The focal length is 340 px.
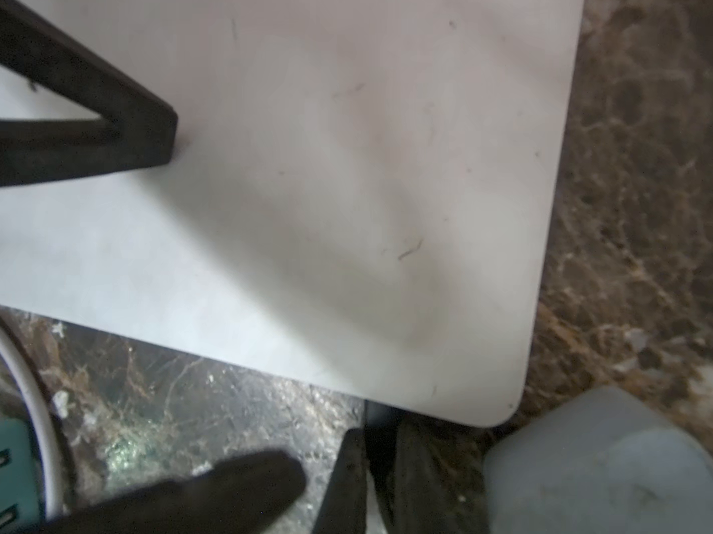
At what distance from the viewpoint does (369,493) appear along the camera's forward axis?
0.332 feet

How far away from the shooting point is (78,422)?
131 mm

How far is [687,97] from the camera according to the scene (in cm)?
7.7

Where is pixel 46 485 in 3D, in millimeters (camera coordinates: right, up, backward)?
(-107, -70, -129)

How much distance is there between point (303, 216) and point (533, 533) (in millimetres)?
82

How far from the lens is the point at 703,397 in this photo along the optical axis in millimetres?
79

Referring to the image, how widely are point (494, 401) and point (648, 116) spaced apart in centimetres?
7.8

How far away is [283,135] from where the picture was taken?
9.0 centimetres

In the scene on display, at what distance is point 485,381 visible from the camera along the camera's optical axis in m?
0.08

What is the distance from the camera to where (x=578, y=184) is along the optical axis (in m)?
0.08

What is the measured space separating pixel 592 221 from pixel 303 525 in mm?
118

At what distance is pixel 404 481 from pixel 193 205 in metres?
0.09

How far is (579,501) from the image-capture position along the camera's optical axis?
65 millimetres

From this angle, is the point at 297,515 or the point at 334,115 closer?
the point at 334,115

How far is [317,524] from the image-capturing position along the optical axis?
6.5 cm

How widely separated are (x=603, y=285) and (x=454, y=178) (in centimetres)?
4.8

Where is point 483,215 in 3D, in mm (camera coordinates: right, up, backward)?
(31, 11, -78)

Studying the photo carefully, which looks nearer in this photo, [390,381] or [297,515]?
[390,381]

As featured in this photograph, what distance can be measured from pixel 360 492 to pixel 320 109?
0.08 m

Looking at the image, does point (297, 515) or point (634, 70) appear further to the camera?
point (297, 515)

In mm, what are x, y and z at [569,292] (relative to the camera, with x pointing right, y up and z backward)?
(57, -6, -86)
